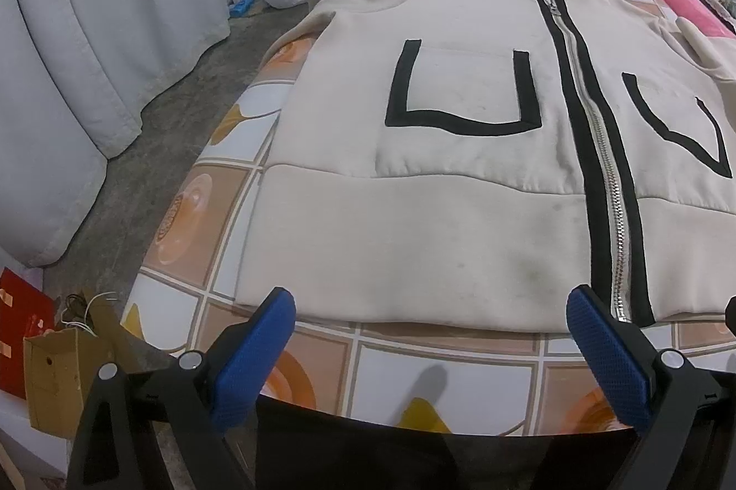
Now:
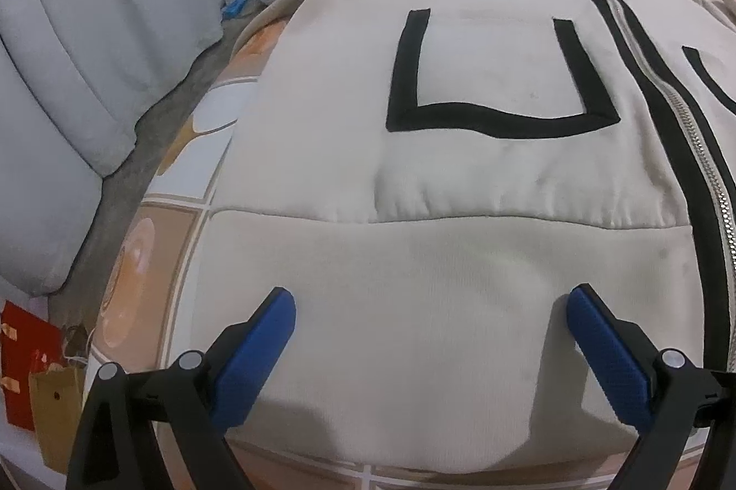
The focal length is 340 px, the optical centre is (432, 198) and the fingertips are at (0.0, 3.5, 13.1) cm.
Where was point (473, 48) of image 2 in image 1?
[447, 72]
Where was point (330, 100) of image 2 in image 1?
[347, 102]
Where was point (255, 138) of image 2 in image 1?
[296, 122]
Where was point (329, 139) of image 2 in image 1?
[347, 128]
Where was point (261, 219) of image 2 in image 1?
[302, 171]
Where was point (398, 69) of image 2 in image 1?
[394, 84]
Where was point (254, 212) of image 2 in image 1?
[298, 166]
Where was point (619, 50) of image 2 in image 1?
[561, 75]
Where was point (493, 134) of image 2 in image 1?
[452, 131]
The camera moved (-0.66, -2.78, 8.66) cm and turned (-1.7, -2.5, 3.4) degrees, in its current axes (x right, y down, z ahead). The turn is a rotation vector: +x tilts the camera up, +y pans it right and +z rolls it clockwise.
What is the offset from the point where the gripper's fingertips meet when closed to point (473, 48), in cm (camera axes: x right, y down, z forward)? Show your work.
Same point in image 1: (447, 72)
Lens distortion: too large to triangulate
Estimated depth ≈ 19.3 cm
Right of the camera ≈ 2.5 cm
Down from the camera ≈ -9.2 cm
Offset = (right, down, depth) - fingertips = (2.5, -9.2, 19.3) - (0.0, 3.5, 13.1) = (2.5, -12.7, 6.2) cm
Between the fingers? no
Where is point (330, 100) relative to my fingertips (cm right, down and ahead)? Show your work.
Same point in image 1: (347, 102)
Lens distortion: small
With the camera's turn undone = (347, 102) rotated by (1.7, 2.5, -3.4) degrees = (356, 97)
Shift in x = 356 - 330 = 26 px
Pixels from centre = 356 - 432 = -76 px
Depth = (focal length × move right - pixels from centre × move ahead) / shift = (340 × (-0.66) - (-76) × 8.66) / 26 = (-224.4 - (-658.16)) / 26 = 433.76 / 26 = 16.7 cm
Right of the camera ≈ -5.4 cm
Down from the camera ≈ -5.2 cm
Offset = (right, down, depth) - fingertips = (-5.4, -5.2, 16.7) - (0.0, 3.5, 13.1) = (-5.4, -8.7, 3.6) cm
Between the fingers? no
